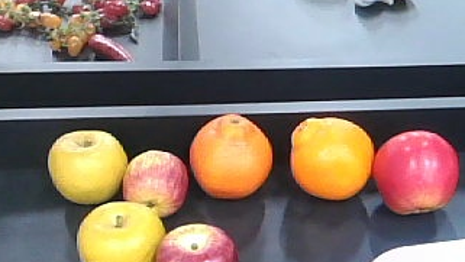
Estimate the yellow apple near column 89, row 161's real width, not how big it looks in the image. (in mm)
Roughly 78 mm.
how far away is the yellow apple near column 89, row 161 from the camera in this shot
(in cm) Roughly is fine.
About 74 cm from the camera.
